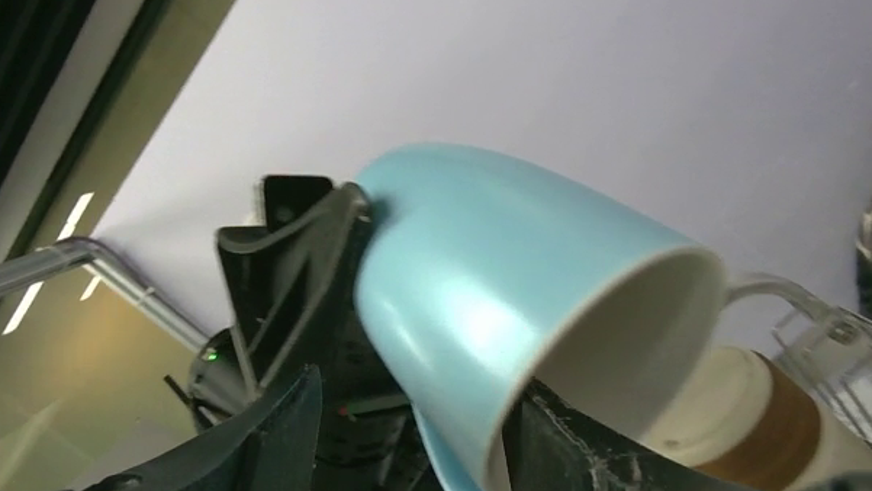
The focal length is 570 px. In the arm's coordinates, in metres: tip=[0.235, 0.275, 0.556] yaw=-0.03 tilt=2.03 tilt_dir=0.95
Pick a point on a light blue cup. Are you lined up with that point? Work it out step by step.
Light blue cup: pixel (502, 276)
Spot straight below the gripper: (410, 372)
Offset right in the picture ≈ 0.034 m
Offset up in the picture ≈ -0.023 m, after correcting for the viewing angle (in raw pixels, the point is above the landing spot)
Picture right, in the arm's axes = (cos(yaw), sin(yaw)) = (cos(-0.03), sin(-0.03)) = (1.000, -0.030)
Picture up, in the arm's axes = (-sin(yaw), cos(yaw)) = (0.030, 1.000)
Move = offset right × picture right + offset up × picture up = 0.034 × (1.000, -0.030) + (-0.023) × (0.030, 1.000) = (0.033, -0.024) m
Goal = tip + move = (0.235, 0.275) + (0.033, -0.024) = (0.268, 0.251) m
Length of the move = √(0.033² + (-0.024)²) = 0.041 m
Lined up (within 0.02 m)? 0.041 ≥ 0.02, so no
